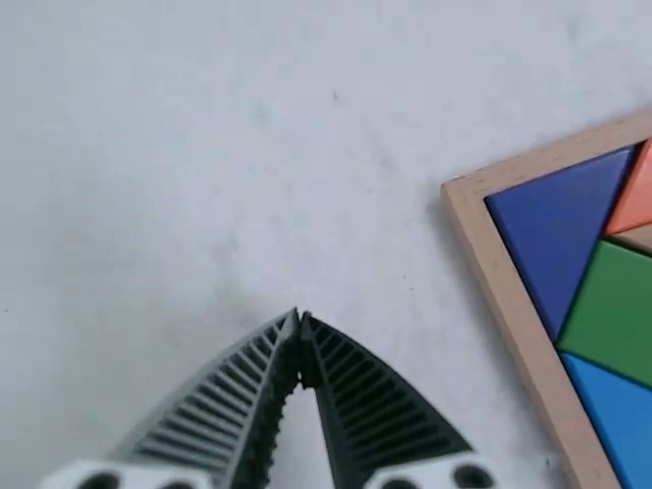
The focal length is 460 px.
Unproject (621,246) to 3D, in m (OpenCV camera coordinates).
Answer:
(0.089, 0.002, 0.134)

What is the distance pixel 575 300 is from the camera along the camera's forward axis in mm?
133

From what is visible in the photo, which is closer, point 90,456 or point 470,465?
point 470,465

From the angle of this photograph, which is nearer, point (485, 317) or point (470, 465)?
point (470, 465)

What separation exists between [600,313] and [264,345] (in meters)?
0.095

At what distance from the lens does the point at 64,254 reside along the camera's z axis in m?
0.166

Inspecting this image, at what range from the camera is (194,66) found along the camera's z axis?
0.170 metres

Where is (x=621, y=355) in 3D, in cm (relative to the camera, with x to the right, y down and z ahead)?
(8.6, 3.3, 13.0)

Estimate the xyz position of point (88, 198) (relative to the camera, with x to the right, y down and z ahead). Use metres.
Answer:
(-0.082, -0.015, 0.168)

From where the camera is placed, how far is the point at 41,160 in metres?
0.173

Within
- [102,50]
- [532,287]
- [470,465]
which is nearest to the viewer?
[470,465]

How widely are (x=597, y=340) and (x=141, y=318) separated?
14.2 centimetres

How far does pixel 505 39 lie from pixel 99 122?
0.146 m

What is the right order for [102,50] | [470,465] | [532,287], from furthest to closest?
1. [102,50]
2. [532,287]
3. [470,465]

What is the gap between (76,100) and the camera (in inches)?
6.87

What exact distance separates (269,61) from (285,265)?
74 mm

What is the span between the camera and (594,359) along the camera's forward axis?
0.429 feet

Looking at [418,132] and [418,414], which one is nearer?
[418,414]

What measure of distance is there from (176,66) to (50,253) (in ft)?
0.267

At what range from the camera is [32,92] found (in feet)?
0.584

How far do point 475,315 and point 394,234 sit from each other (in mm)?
35

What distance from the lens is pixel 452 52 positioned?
157mm

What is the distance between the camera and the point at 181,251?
0.160 metres
